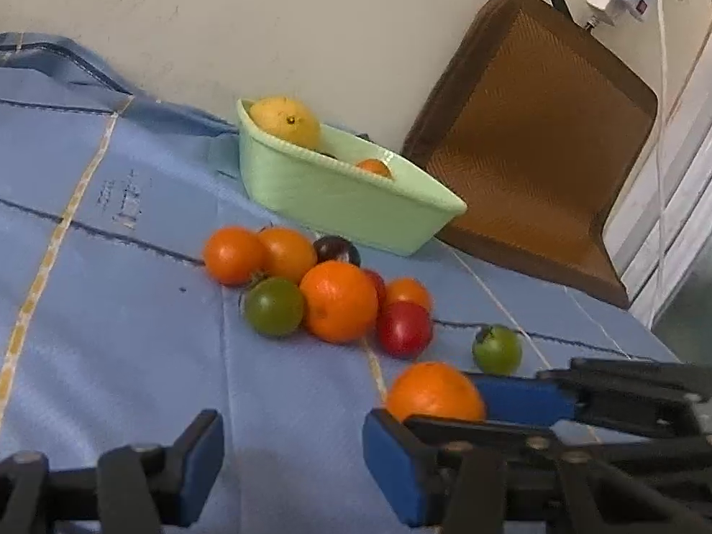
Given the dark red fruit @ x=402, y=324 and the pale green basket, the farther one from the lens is the pale green basket.
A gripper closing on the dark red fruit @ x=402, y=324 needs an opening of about 3 cm.
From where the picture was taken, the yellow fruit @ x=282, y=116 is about 42 cm away.
